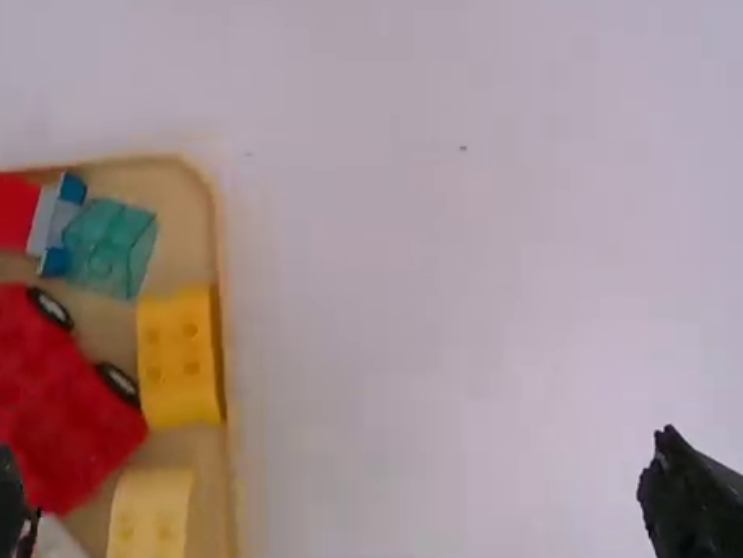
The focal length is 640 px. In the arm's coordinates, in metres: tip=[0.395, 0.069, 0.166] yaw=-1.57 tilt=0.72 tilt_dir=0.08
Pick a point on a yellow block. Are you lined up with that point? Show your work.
Yellow block: pixel (150, 503)
Going straight down, the gripper lands at: (357, 439)
Gap right in the picture: about -0.086 m
Gap up in the picture: about -0.025 m
Picture right, in the arm's axes = (cos(yaw), sin(yaw)) = (cos(-1.57), sin(-1.57)) = (0.001, -1.000)
Picture up, in the arm's axes = (-sin(yaw), cos(yaw)) = (1.000, 0.001)
Move = gap right * picture right + gap up * picture up = -0.086 * (0.001, -1.000) + (-0.025) * (1.000, 0.001) = (-0.025, 0.086) m
New position = tip + move = (0.395, 0.069) + (-0.025, 0.086) = (0.370, 0.155) m
Distance to move = sqrt((-0.025)^2 + 0.086^2) = 0.090 m
Lined up (within 0.02 m)? 0.090 >= 0.02, so no
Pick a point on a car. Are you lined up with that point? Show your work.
Car: pixel (8, 373)
Going straight down, the gripper lands at: (357, 439)
Gap right in the picture: about -0.148 m
Gap up in the picture: about 0.028 m
Picture right, in the arm's axes = (cos(yaw), sin(yaw)) = (cos(-1.57), sin(-1.57)) = (0.001, -1.000)
Picture up, in the arm's axes = (-sin(yaw), cos(yaw)) = (1.000, 0.001)
Move = gap right * picture right + gap up * picture up = -0.148 * (0.001, -1.000) + 0.028 * (1.000, 0.001) = (0.028, 0.148) m
New position = tip + move = (0.395, 0.069) + (0.028, 0.148) = (0.423, 0.217) m
Distance to move = sqrt(0.028^2 + 0.148^2) = 0.151 m
Lined up (within 0.02 m)? 0.151 >= 0.02, so no
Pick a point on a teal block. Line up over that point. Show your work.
Teal block: pixel (109, 239)
Going straight down, the gripper lands at: (357, 439)
Gap right in the picture: about -0.114 m
Gap up in the picture: about 0.090 m
Picture right, in the arm's axes = (cos(yaw), sin(yaw)) = (cos(-1.57), sin(-1.57)) = (0.001, -1.000)
Picture up, in the arm's axes = (-sin(yaw), cos(yaw)) = (1.000, 0.001)
Move = gap right * picture right + gap up * picture up = -0.114 * (0.001, -1.000) + 0.090 * (1.000, 0.001) = (0.090, 0.114) m
New position = tip + move = (0.395, 0.069) + (0.090, 0.114) = (0.485, 0.183) m
Distance to move = sqrt(0.090^2 + 0.114^2) = 0.145 m
Already lined up (within 0.02 m)? 0.145 >= 0.02, so no
